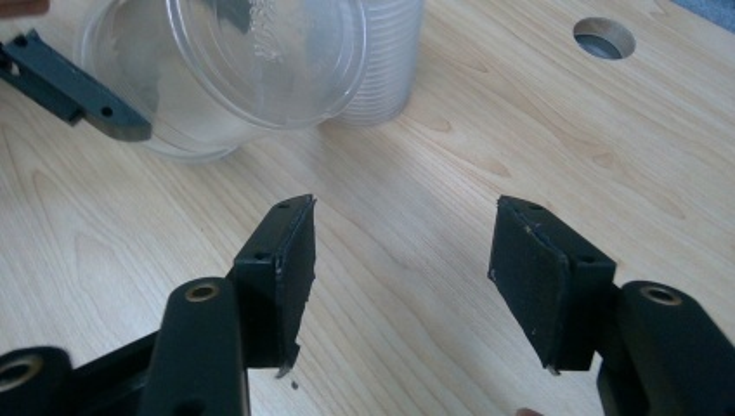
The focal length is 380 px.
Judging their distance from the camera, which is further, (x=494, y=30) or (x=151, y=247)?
(x=494, y=30)

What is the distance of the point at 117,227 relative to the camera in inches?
8.83

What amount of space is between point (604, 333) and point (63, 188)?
28.9 centimetres

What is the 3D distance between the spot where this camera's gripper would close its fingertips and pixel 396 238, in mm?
115

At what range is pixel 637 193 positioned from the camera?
0.24 meters

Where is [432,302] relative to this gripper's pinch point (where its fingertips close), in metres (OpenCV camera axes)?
(0.028, 0.046, 0.097)

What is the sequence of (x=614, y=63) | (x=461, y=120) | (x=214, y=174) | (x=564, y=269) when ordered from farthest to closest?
1. (x=614, y=63)
2. (x=461, y=120)
3. (x=214, y=174)
4. (x=564, y=269)

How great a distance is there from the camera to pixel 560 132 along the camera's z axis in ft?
0.87

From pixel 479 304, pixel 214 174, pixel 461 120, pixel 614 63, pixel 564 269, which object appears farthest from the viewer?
pixel 614 63

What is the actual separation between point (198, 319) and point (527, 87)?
11.35 inches

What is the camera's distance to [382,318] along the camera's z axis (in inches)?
8.09

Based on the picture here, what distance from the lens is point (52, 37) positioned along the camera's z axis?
0.936ft

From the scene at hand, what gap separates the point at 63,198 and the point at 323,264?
0.17 m

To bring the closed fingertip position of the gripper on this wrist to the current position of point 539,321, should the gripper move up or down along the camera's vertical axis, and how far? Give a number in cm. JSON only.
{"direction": "down", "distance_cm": 1.8}

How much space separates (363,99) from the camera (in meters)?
0.24

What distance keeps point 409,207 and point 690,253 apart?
172mm

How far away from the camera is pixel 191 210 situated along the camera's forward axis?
231mm

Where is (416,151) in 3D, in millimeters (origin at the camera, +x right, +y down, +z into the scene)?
(34, -37, 254)

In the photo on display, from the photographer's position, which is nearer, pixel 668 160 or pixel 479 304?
pixel 479 304

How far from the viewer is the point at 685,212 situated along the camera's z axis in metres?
0.24

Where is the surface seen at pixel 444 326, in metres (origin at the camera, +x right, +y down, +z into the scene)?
(0.042, 0.065, 0.204)

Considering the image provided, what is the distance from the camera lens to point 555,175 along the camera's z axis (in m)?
0.25

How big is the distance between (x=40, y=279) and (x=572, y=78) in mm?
377

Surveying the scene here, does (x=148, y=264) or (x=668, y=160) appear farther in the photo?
(x=668, y=160)

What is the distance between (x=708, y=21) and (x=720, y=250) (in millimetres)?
218

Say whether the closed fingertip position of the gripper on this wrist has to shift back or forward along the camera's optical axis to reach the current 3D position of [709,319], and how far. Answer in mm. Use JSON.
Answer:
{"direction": "back", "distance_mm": 52}

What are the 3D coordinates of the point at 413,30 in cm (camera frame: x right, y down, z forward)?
(2.6, -9.7, 20.6)
